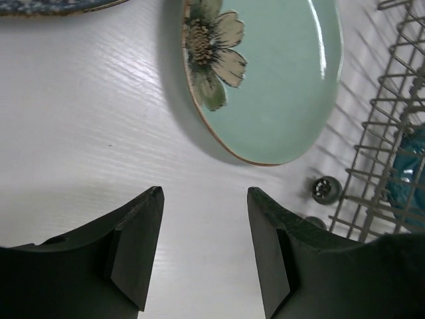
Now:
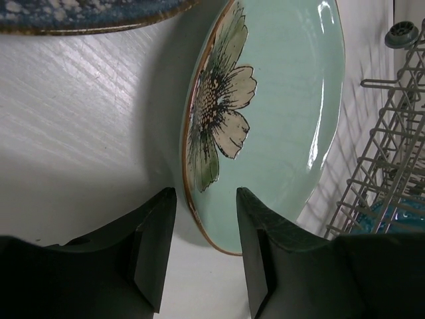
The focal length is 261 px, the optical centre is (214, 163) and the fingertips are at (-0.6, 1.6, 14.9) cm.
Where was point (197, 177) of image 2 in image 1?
[205, 99]
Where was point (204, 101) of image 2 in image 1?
[197, 42]
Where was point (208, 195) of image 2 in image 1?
[219, 115]
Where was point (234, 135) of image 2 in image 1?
[233, 69]
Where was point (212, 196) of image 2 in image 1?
[223, 117]
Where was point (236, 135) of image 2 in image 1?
[234, 69]
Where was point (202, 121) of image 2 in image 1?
[200, 58]
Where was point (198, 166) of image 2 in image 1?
[204, 91]
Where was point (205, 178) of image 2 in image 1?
[213, 102]
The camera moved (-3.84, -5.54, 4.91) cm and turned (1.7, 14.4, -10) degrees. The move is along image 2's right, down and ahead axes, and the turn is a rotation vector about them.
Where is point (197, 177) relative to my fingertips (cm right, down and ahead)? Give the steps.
Same point in image 1: (205, 99)
Lens distortion: small
Corrected for the turn = (205, 99) rotated by (-1.7, -14.4, 10) degrees = (149, 99)
Shift in y = 99 - 177 = -78 px
Pixels from centre = 99 - 163 = -64 px
Depth = (focal length * move down - pixels from centre * move ahead) / shift = (261 * (-5.54) - (-64) * 4.91) / (-78) = (-1445.94 - (-314.24)) / (-78) = -1131.7 / (-78) = 14.5 cm
Right of the camera = (x - centre x) * depth / focal length = (197 - 214) * 14.5 / 261 = -0.9 cm
Down from the camera = (y - centre y) * depth / focal length = (177 - 163) * 14.5 / 261 = 0.8 cm
Offset = (right, down, depth) - fingertips = (-0.9, 0.8, 14.5) - (-0.6, 1.6, 14.9) = (-0.3, -0.8, -0.4) cm
Would closing now pinch that exact spot? yes
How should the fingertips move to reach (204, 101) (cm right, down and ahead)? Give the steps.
Same point in image 1: (197, 42)
Lens distortion: small
Corrected for the turn = (197, 42) rotated by (-1.7, -14.4, 10) degrees = (151, 40)
Shift in y = 40 - 101 = -61 px
Pixels from centre = 40 - 163 = -123 px
Depth = (focal length * move down - pixels from centre * move ahead) / shift = (261 * (-5.54) - (-123) * 4.91) / (-61) = (-1445.94 - (-603.93)) / (-61) = -842.01 / (-61) = 13.8 cm
Right of the camera = (x - centre x) * depth / focal length = (204 - 214) * 13.8 / 261 = -0.5 cm
Down from the camera = (y - centre y) * depth / focal length = (101 - 163) * 13.8 / 261 = -3.3 cm
Offset = (right, down, depth) - fingertips = (-0.5, -3.3, 13.8) - (-0.6, 1.6, 14.9) = (0.1, -4.9, -1.1) cm
Would closing now pinch that exact spot? no
